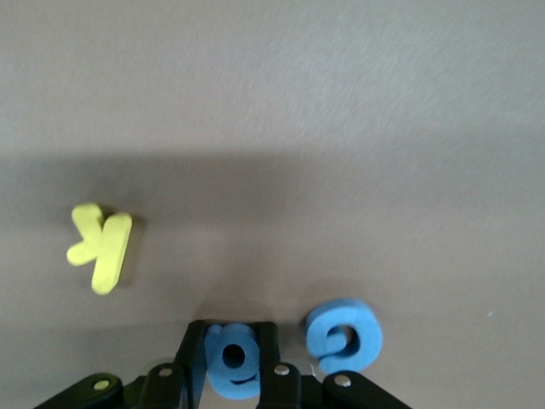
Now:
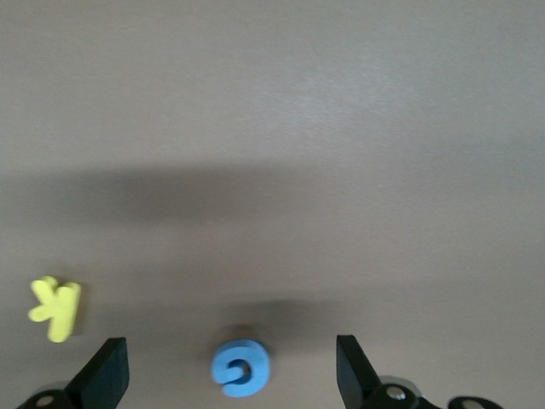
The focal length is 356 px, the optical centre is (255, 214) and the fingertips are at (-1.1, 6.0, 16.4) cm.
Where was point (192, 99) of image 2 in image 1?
out of view
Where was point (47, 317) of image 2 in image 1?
[89, 259]
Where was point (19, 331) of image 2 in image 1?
[52, 277]
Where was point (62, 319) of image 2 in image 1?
[108, 263]
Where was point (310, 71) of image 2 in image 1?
out of view
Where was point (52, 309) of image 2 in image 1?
[96, 248]
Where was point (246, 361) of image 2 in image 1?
[350, 328]
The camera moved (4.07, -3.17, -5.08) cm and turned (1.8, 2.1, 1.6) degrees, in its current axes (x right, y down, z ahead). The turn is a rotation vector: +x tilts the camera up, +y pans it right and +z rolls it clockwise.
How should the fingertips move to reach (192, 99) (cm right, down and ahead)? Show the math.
Match in image 1: out of view, so can't triangulate
Estimated depth ~ 17.7 cm
Right of the camera = (x - centre x) * depth / focal length = (192 - 255) * 17.7 / 356 = -3.1 cm
Down from the camera = (y - centre y) * depth / focal length = (99 - 214) * 17.7 / 356 = -5.7 cm
Offset = (right, down, depth) - fingertips = (-3.1, -5.7, 17.7) - (-1.1, 6.0, 16.4) = (-2.0, -11.7, 1.3) cm
Between the fingers? no
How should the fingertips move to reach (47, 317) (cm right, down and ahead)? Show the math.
Match in image 1: (89, 259)
Lens distortion: small
Corrected for the turn = (89, 259) rotated by (-1.8, -2.1, -1.6) degrees = (74, 276)
Parallax in y = 276 - 317 = -41 px
Pixels from centre = 276 - 214 = 62 px
Depth = (focal length * move down - pixels from centre * move ahead) / parallax = (356 * (-3.17) - 62 * (-5.08)) / (-41) = (-1128.52 - (-314.96)) / (-41) = -813.56 / (-41) = 19.8 cm
Right of the camera ~ -11.7 cm
Down from the camera ~ 5.9 cm
Offset = (right, down, depth) - fingertips = (-11.7, 5.9, 19.8) - (-1.1, 6.0, 16.4) = (-10.6, -0.1, 3.4) cm
Between the fingers? no
